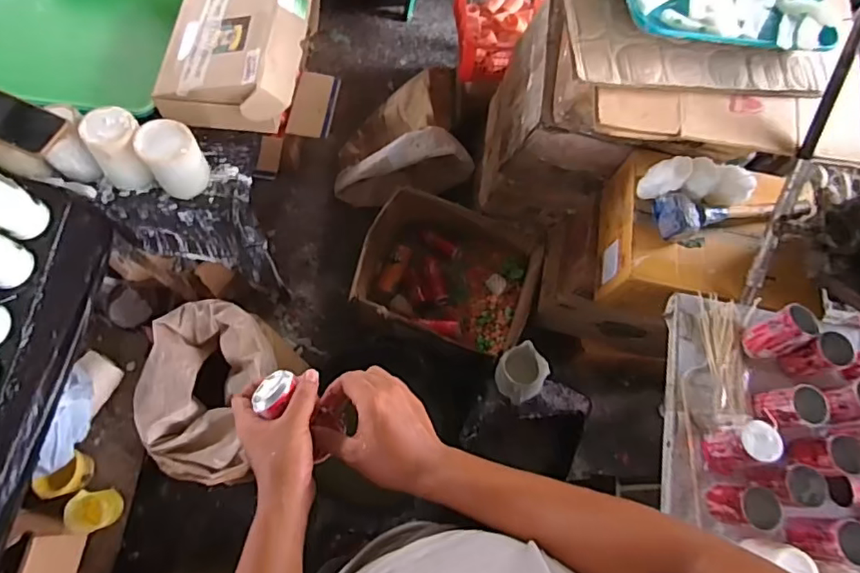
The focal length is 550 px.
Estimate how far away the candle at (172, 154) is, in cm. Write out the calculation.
Endpoints: (148, 121), (200, 195)
Physical size ≈ 14.5 cm
Apparent size = √((200 - 148)² + (195 - 121)²) = 90 px
Depth = focal length · physical size / apparent size = 550 · 14.5 / 90 = 88.6 cm
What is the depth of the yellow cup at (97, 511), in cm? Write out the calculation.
Endpoints: (62, 511), (124, 511)
Physical size ≈ 12.0 cm
Apparent size = 124 - 62 = 62 px
Depth = focal length · physical size / apparent size = 550 · 12.0 / 62 = 106.5 cm
